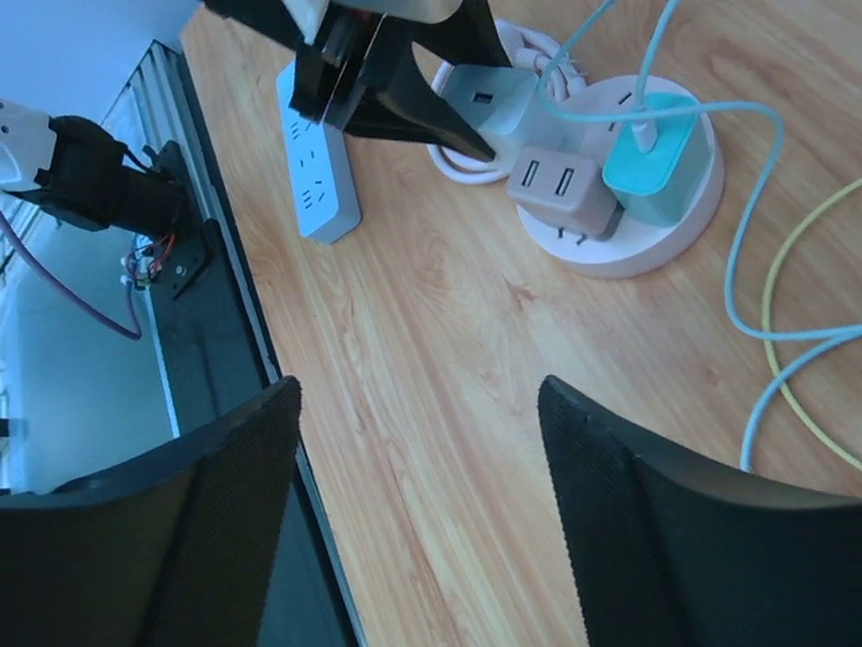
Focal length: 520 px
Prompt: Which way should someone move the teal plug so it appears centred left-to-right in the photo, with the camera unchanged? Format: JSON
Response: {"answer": "left"}

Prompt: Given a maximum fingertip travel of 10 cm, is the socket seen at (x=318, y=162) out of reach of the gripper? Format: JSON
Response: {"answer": true}

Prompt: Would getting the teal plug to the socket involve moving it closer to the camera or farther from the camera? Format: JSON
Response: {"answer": "farther"}

